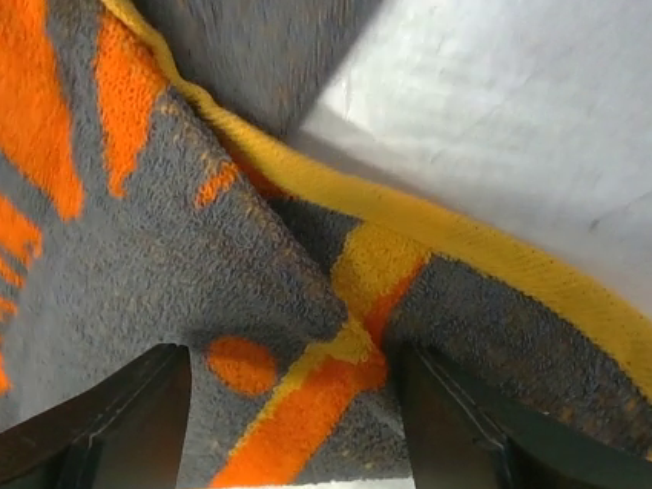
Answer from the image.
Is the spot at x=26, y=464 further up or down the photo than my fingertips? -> Down.
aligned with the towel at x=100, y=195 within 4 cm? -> No.
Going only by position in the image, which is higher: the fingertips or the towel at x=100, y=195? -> The towel at x=100, y=195.
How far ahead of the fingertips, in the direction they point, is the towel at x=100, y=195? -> About 0.031 m.
